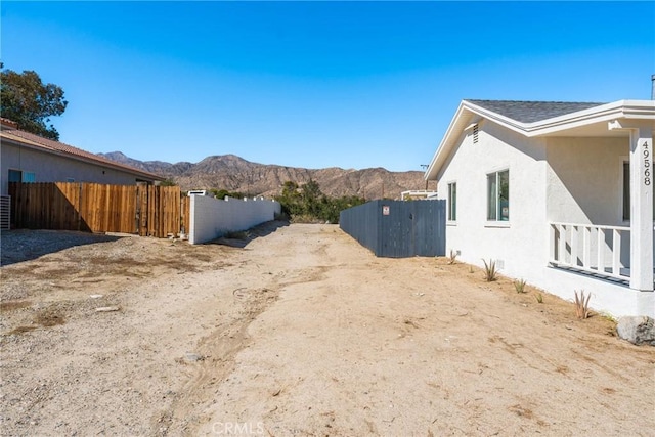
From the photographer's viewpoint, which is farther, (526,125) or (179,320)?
(526,125)

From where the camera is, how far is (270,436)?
2.80 metres

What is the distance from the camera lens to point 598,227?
20.6 feet

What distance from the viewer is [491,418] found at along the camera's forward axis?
3090 mm

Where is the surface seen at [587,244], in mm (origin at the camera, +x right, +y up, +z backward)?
(4600, -452, -6598)

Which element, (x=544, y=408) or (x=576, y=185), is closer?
(x=544, y=408)

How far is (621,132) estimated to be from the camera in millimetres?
6340

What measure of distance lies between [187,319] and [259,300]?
1593 mm

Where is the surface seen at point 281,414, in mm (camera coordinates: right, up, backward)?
(-376, -1623, -3086)

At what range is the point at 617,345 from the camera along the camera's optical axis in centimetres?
485

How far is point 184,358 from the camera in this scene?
425 cm

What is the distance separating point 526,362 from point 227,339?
11.9 feet

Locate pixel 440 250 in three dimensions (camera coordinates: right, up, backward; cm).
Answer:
(403, -113, -1332)

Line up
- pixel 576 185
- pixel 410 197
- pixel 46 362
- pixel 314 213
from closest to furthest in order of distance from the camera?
pixel 46 362 → pixel 576 185 → pixel 410 197 → pixel 314 213

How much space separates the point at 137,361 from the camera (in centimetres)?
409

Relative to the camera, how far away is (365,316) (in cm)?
593

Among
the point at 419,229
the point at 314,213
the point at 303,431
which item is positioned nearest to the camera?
the point at 303,431

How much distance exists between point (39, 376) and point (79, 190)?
1337 centimetres

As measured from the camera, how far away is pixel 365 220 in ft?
52.5

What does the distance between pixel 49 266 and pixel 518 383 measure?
984cm

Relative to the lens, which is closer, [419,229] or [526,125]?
[526,125]

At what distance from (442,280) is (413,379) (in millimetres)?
5574

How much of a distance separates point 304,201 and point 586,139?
3592 cm
